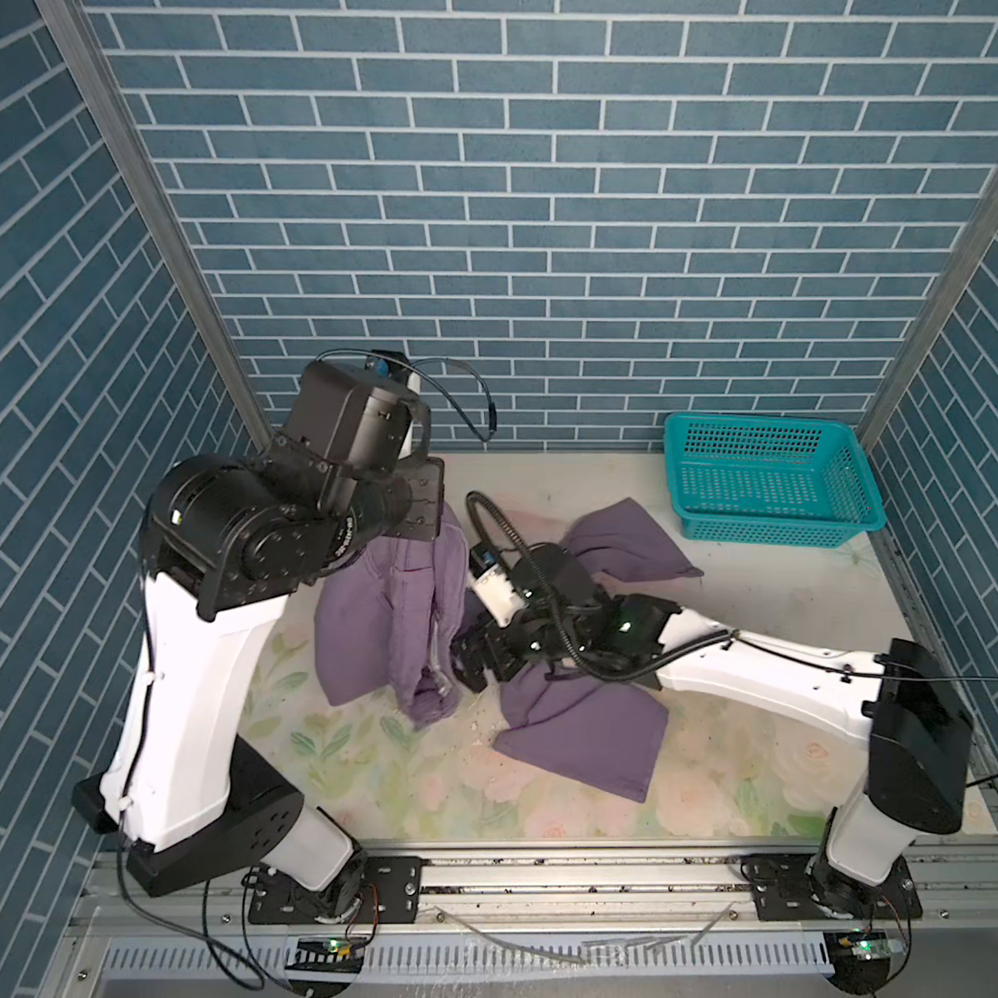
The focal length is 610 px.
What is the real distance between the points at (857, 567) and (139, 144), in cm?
126.4
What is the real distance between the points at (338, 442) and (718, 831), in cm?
72.6
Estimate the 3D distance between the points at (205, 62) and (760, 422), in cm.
100.7
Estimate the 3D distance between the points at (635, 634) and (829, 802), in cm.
48.2
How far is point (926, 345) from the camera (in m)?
1.049
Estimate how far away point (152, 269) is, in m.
0.894
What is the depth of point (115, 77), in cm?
76.7
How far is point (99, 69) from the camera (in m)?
0.742
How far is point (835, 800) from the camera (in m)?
0.828
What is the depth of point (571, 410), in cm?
118.9
